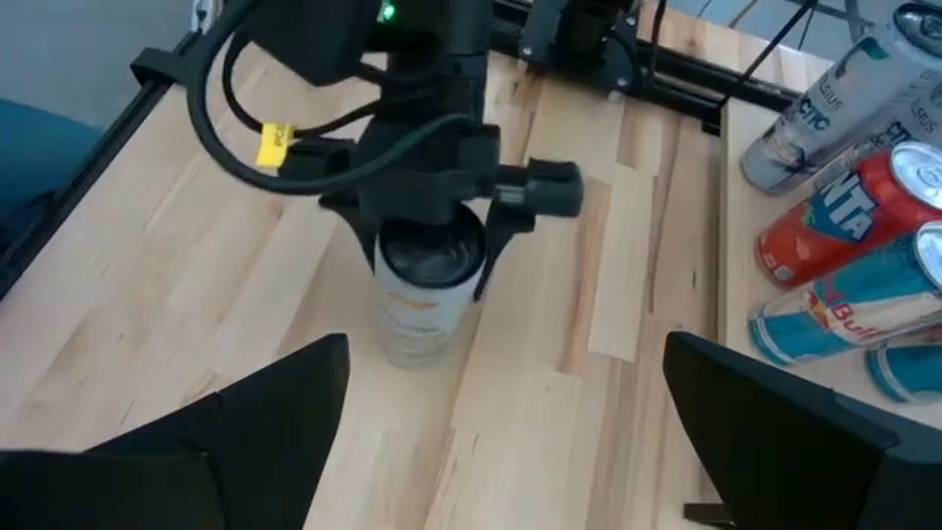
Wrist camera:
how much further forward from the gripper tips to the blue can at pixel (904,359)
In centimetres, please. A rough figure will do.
Approx. 21 centimetres.
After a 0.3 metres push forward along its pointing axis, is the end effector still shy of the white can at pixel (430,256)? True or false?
False.
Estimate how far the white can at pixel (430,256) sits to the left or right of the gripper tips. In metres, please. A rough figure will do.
Left 0.03 metres.
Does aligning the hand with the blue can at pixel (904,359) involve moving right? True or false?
True.
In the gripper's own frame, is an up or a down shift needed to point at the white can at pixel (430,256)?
Down.
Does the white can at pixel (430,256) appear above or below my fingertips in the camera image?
Above.
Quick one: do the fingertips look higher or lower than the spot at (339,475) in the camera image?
Higher.
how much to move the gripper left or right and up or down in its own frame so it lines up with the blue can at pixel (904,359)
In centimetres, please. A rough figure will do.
Right 31 centimetres, down 13 centimetres.
